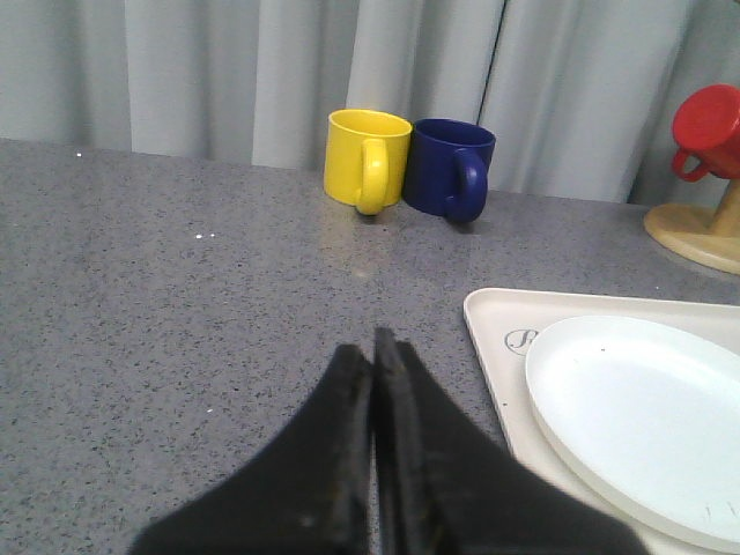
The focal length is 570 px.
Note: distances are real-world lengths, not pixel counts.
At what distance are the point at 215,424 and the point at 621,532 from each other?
0.290 m

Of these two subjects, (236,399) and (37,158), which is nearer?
(236,399)

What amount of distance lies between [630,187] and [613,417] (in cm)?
41.9

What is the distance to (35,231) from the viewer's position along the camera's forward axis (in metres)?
0.475

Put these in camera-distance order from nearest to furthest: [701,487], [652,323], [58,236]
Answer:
[701,487]
[652,323]
[58,236]

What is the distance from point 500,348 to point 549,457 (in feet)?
0.315

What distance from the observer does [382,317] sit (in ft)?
1.403

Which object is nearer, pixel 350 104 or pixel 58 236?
pixel 58 236

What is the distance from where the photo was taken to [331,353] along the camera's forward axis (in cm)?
38.4

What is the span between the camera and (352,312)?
429mm

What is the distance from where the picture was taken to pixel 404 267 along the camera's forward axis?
497 mm

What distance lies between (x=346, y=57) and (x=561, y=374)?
1.363 feet

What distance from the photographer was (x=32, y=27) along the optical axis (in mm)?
594

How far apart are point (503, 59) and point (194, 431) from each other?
48.9 cm

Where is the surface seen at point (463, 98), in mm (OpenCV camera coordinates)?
(102, -169, 629)

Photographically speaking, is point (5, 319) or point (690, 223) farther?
point (690, 223)

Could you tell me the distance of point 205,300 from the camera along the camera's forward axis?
0.420 m

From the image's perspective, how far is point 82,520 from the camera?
10.30 inches

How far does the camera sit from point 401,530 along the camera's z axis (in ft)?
0.263

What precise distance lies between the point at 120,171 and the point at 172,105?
0.312 ft

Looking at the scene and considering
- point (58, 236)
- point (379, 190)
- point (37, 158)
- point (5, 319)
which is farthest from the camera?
point (37, 158)

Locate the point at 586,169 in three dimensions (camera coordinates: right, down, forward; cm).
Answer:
(25.8, -9.9, 68.2)

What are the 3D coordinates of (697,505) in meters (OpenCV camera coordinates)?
(0.177, 0.138, 0.310)
